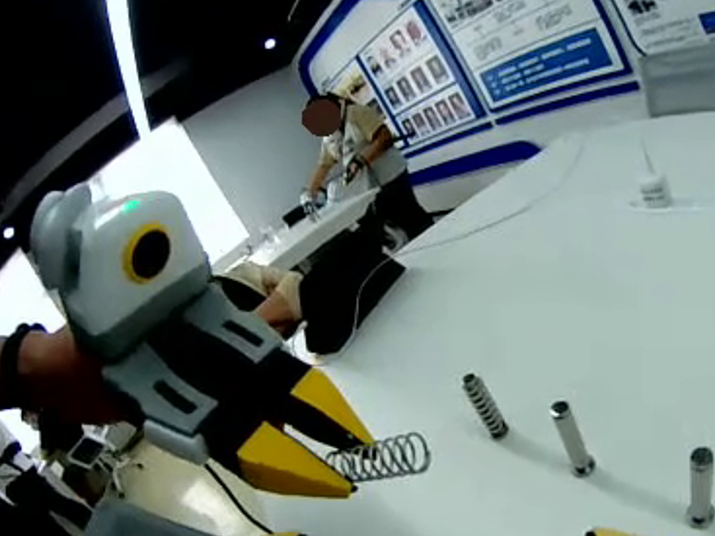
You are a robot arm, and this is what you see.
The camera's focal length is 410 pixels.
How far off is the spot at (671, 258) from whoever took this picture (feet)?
1.1
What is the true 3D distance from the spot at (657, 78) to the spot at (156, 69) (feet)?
13.1
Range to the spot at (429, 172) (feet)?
12.5
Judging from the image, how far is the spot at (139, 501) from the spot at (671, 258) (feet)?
11.4
